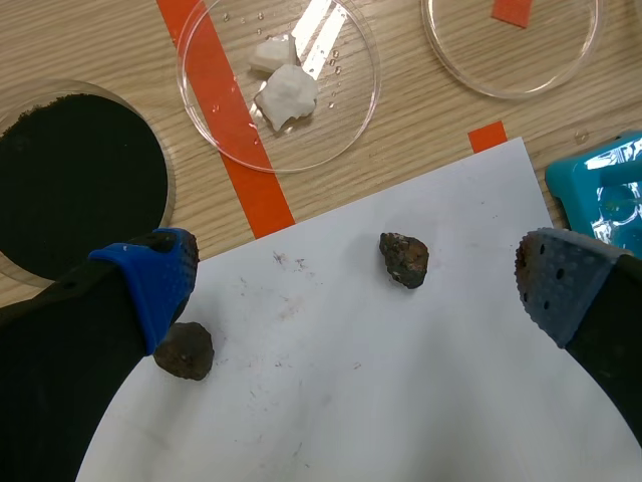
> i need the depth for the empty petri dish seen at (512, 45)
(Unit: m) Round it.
0.20 m, roughly.
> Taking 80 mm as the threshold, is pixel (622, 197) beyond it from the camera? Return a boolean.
True
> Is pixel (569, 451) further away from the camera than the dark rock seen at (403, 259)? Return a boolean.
True
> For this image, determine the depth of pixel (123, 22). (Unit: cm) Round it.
Close to 18 cm.
